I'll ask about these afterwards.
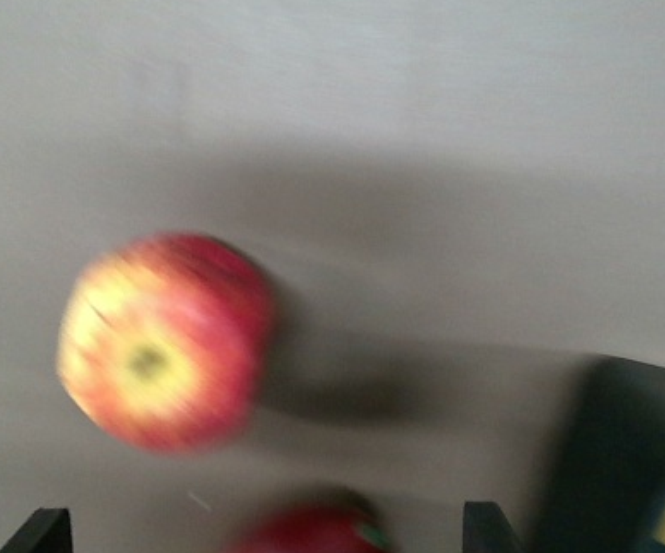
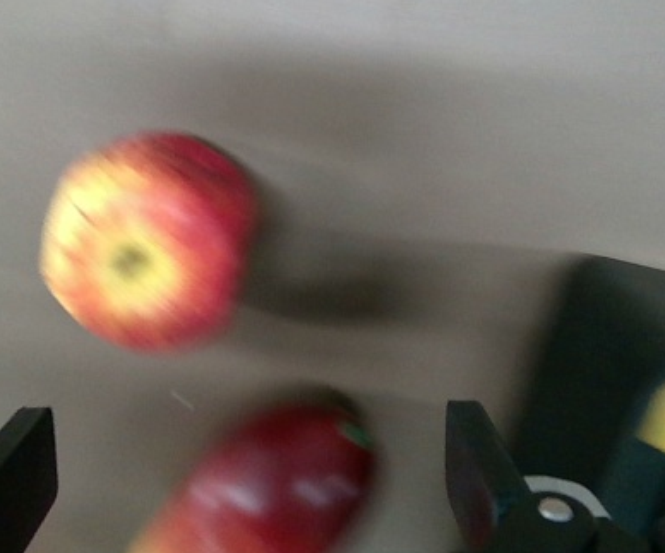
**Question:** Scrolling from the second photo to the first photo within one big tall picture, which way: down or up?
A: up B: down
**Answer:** A: up

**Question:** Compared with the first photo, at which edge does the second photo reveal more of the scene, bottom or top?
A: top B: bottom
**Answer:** B: bottom

